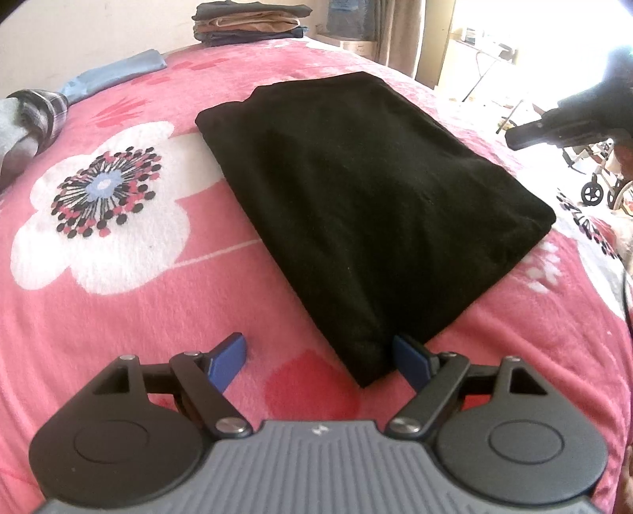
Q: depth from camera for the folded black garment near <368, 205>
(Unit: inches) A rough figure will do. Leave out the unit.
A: 7
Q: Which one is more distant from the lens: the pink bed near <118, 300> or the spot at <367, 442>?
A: pink bed near <118, 300>
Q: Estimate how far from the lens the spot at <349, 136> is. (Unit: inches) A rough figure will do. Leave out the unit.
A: 9
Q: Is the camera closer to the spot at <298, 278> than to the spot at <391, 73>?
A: yes
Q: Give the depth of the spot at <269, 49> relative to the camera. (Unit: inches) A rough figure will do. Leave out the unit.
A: 18
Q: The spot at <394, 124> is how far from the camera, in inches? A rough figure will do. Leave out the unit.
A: 10
